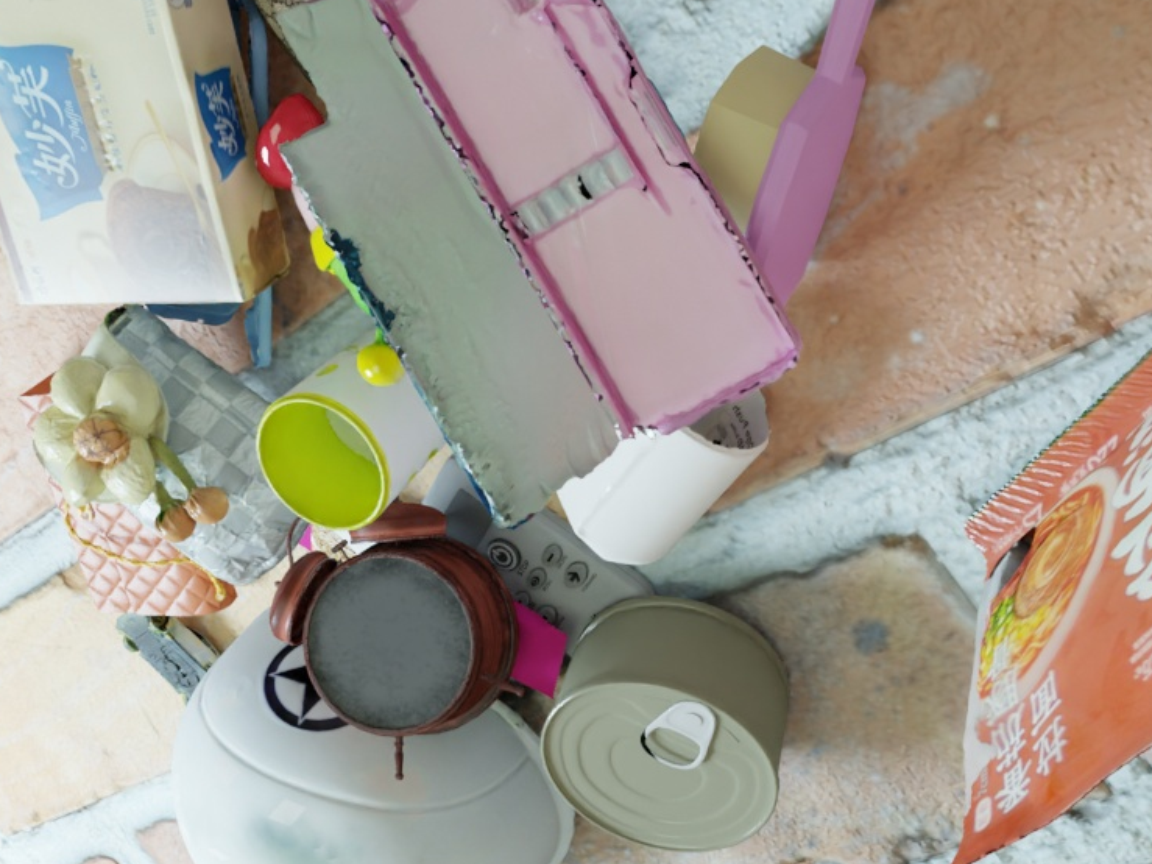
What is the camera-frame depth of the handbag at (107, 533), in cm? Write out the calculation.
Opposite edges: (24, 390), (218, 612)
Physical span across the view ≈ 20.0 cm
Span in pixels = √((218 − 24)² + (612 − 390)²) = 295 px
Focal length ≈ 1430 px
Depth = focal length × physical span ÷ span in pixels = 1430 × 20.0 ÷ 295 = 96.9 cm
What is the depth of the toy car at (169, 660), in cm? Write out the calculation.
Opposite edges: (119, 616), (196, 687)
Physical span across the view ≈ 7.7 cm
Span in pixels = √((196 − 119)² + (687 − 616)²) = 105 px
Depth = focal length × physical span ÷ span in pixels = 1430 × 7.7 ÷ 105 = 104.9 cm
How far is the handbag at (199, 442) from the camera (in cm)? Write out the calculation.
Opposite edges: (124, 305), (255, 580)
Physical span across the view ≈ 18.0 cm
Span in pixels = √((255 − 124)² + (580 − 305)²) = 305 px
Depth = focal length × physical span ÷ span in pixels = 1430 × 18.0 ÷ 305 = 84.4 cm
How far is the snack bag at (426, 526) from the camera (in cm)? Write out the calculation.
Opposite edges: (376, 520), (555, 692)
Physical span across the view ≈ 15.3 cm
Span in pixels = √((555 − 376)² + (692 − 520)²) = 248 px
Depth = focal length × physical span ÷ span in pixels = 1430 × 15.3 ÷ 248 = 88.2 cm
